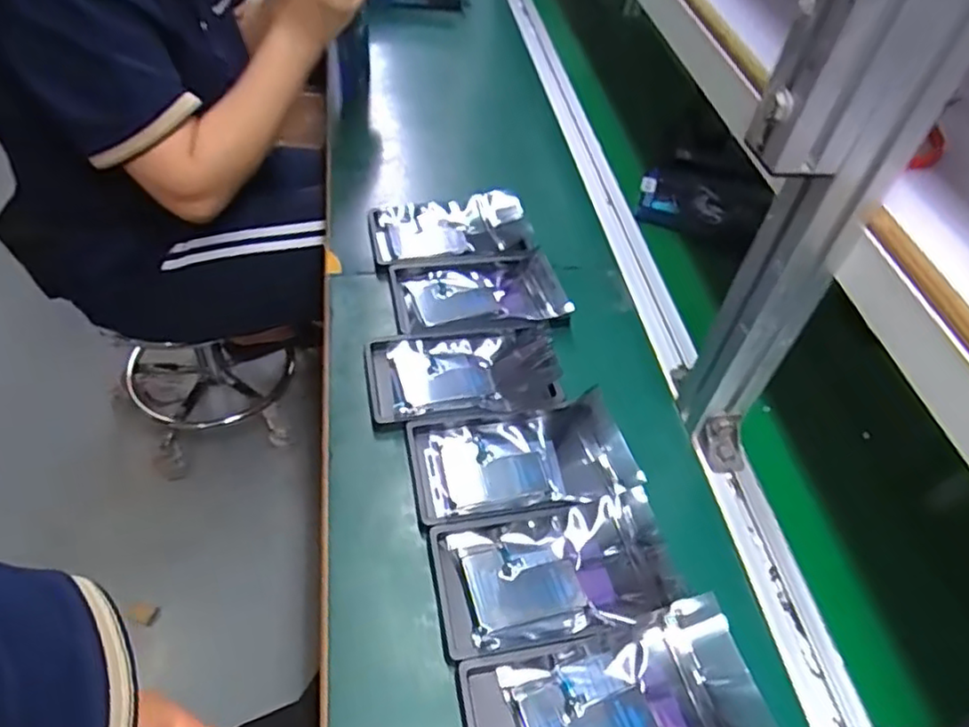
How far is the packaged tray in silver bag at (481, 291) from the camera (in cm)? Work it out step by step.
Opposite edges: (393, 307), (561, 284)
True size ≈ 16.3 cm
Size in the image = √((561 − 393)² + (307 − 284)²) = 170 px
Focal length ≈ 660 px
Depth = focal length × true size ÷ size in the image = 660 × 16.3 ÷ 170 = 63.3 cm
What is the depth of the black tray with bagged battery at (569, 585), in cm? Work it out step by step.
Opposite edges: (436, 598), (664, 549)
True size ≈ 15.9 cm
Size in the image = √((664 − 436)² + (598 − 549)²) = 233 px
Depth = focal length × true size ÷ size in the image = 660 × 15.9 ÷ 233 = 45.0 cm
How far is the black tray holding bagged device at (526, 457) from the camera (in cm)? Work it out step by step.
Opposite edges: (412, 481), (624, 437)
True size ≈ 16.7 cm
Size in the image = √((624 − 412)² + (481 − 437)²) = 217 px
Depth = focal length × true size ÷ size in the image = 660 × 16.7 ÷ 217 = 50.8 cm
